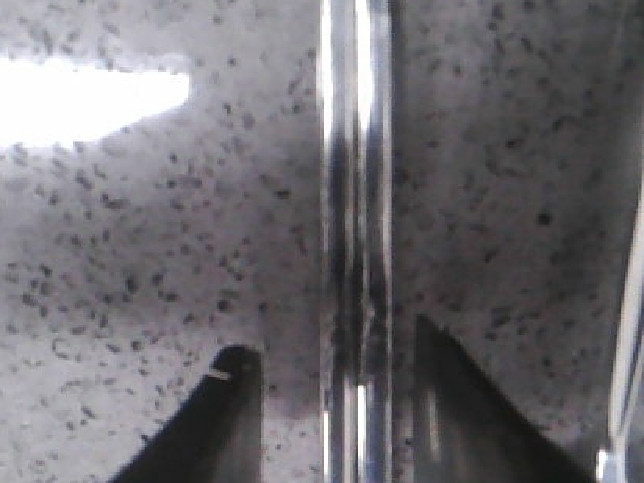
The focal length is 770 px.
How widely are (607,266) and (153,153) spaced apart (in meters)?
0.08

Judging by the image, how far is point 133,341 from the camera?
132mm

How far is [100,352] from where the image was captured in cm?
13.2

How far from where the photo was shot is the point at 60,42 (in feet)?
0.37

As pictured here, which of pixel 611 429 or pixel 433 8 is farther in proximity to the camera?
pixel 611 429

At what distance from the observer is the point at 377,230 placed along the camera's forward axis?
0.13m

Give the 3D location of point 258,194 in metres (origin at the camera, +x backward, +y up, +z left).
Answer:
(-0.123, 0.008, 0.010)

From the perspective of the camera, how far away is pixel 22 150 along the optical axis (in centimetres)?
11.8

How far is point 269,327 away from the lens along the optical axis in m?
0.13

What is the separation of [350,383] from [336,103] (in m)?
0.05

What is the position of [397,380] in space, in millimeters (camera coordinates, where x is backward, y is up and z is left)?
(-138, -24, -13)

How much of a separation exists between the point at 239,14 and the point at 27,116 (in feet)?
0.12

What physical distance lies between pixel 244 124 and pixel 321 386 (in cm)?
4.9

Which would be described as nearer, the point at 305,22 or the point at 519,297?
the point at 305,22

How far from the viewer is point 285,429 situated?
0.14 m

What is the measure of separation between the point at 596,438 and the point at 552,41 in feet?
0.24

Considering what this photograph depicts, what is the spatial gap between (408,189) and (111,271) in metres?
0.05

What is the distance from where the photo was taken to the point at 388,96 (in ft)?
0.39

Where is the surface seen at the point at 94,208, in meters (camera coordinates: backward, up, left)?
(-0.122, 0.005, 0.036)

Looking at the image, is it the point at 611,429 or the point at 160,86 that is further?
the point at 611,429

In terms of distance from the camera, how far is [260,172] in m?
0.12
